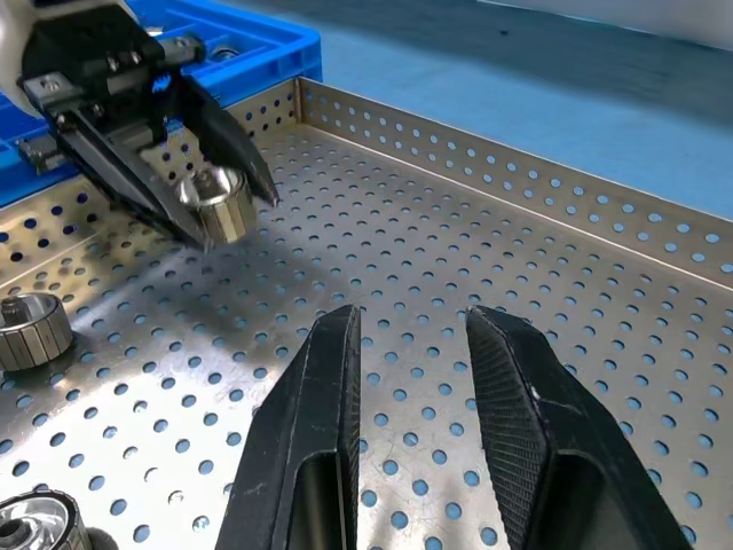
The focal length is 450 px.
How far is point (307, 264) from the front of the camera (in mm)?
260

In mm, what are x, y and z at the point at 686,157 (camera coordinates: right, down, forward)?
(251, -93, 344)

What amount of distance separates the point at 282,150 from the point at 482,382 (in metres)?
0.30

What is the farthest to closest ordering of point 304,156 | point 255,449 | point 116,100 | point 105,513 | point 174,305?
point 304,156 → point 174,305 → point 116,100 → point 105,513 → point 255,449

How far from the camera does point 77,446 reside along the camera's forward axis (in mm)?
184

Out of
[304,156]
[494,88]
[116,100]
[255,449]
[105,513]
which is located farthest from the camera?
[494,88]

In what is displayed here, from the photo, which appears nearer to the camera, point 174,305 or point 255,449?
point 255,449

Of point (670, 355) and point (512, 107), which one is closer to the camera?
point (670, 355)

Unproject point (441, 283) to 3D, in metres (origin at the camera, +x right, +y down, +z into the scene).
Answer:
(0.044, 0.004, 0.250)

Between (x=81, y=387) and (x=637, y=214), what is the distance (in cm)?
31.3

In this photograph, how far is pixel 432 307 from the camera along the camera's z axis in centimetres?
23.8

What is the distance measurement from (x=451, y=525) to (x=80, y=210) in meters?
0.27

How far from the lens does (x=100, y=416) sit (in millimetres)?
193

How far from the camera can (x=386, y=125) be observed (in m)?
0.34

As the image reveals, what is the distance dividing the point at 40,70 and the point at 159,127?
2.07 inches

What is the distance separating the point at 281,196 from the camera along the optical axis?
0.31 m

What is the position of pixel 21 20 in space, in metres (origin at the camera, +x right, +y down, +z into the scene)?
(-0.137, -0.104, 0.180)

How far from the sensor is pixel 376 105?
1.112 feet

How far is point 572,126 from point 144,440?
383 millimetres

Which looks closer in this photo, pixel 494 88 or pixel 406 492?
pixel 406 492

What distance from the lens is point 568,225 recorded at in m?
0.29

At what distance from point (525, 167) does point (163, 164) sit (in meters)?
0.24

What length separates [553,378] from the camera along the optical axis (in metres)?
0.07
